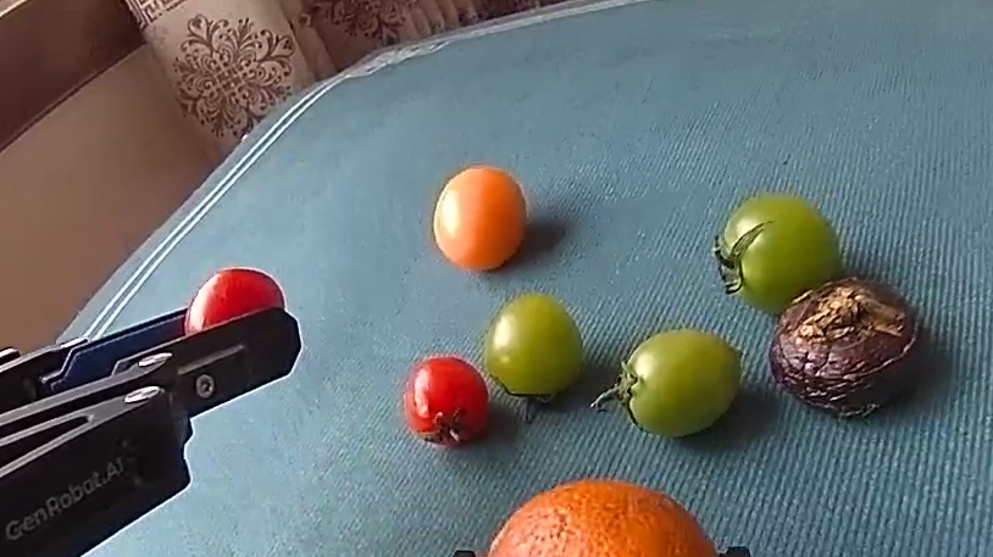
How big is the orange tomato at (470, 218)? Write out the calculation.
True size ≈ 3.6 cm
Endpoints: (433, 218), (526, 218)
Size in pixels = 526 − 433 = 93 px
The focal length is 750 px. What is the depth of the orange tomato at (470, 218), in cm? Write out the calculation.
Depth = focal length × true size ÷ size in pixels = 750 × 3.6 ÷ 93 = 29.0 cm
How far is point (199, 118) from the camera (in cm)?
66.1
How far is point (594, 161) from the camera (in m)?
0.33
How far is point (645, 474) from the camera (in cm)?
19.9
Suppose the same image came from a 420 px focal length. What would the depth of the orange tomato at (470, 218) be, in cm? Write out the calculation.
Depth = focal length × true size ÷ size in pixels = 420 × 3.6 ÷ 93 = 16.3 cm
